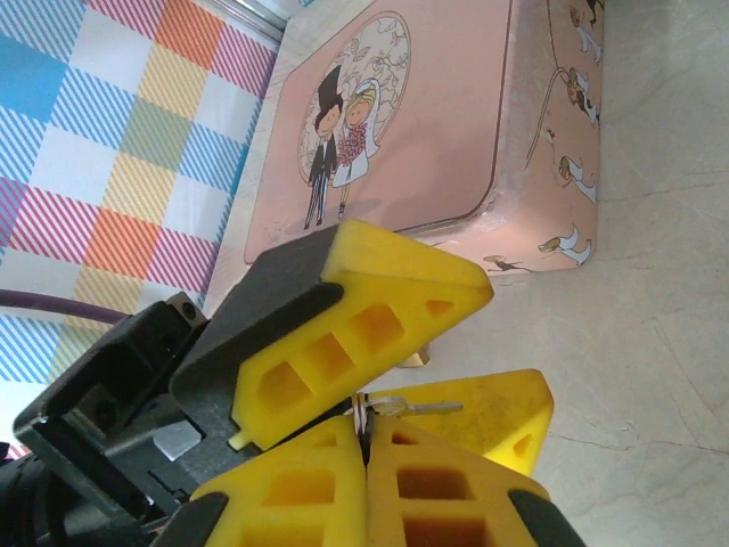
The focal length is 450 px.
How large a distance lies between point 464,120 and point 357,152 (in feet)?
0.270

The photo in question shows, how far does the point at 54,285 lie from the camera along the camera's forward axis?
61.8 centimetres

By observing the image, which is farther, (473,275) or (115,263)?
(115,263)

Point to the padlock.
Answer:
[416,357]

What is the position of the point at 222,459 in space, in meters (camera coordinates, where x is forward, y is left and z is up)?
(0.092, 0.028, -0.038)

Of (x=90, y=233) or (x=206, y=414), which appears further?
(x=90, y=233)

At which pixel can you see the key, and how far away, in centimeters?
[424,406], 13.2 centimeters

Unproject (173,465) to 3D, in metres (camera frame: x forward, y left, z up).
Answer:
(0.092, 0.039, -0.040)

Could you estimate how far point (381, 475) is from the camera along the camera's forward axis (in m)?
0.067

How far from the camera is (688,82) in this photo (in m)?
0.212

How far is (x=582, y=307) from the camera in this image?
22.4 cm

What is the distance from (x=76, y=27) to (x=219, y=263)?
0.373 metres

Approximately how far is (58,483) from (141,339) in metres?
0.053

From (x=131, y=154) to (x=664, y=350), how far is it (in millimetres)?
696

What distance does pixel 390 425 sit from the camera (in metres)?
0.084

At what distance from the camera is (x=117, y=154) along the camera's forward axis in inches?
25.58

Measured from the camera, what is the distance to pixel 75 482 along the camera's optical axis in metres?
0.097

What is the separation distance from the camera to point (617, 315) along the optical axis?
0.689ft

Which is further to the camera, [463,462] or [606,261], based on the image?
[606,261]
